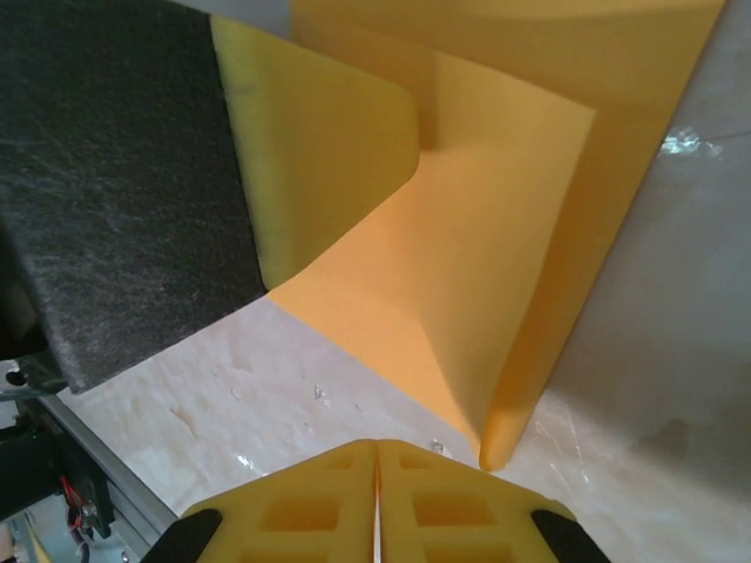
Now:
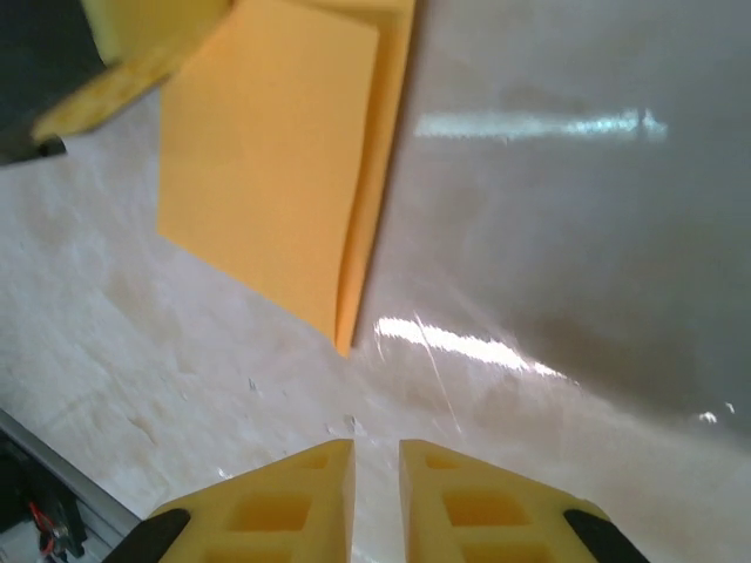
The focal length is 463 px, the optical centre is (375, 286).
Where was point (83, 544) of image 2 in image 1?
[111, 525]
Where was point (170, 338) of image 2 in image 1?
[227, 329]
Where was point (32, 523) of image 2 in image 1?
[62, 497]
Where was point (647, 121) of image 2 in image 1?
out of view
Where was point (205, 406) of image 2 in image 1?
[259, 407]
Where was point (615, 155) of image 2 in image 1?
out of view
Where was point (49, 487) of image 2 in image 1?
[81, 464]
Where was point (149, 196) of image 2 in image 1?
hidden
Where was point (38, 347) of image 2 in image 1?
hidden
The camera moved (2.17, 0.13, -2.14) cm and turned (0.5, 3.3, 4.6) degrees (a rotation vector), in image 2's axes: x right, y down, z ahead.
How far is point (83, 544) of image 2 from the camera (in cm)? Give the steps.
Match in image 1: (111, 525)
Lens distortion: small
Without the rotation = (111, 525) rotated by (-0.5, -3.3, -4.6) degrees = (94, 561)
Disparity in y = 561 - 544 = 17 px
Pixels from centre = 561 - 286 = 275 px
Depth = (focal length * move down - pixels from centre * move ahead) / disparity = (463 * 0.13 - 275 * (-2.14)) / 17 = (60.19 - (-588.5)) / 17 = 648.69 / 17 = 38.2 cm
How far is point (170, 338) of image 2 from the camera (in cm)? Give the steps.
Match in image 1: (227, 329)
Lens distortion: small
Without the rotation = (227, 329) rotated by (-0.5, -3.3, -4.6) degrees = (201, 347)
Disparity in x = 201 - 170 = 31 px
Pixels from centre = 201 - 375 = -174 px
Depth = (focal length * move right - pixels from centre * move ahead) / disparity = (463 * 2.17 - (-174) * (-2.14)) / 31 = (1004.71 - 372.36) / 31 = 632.35 / 31 = 20.4 cm
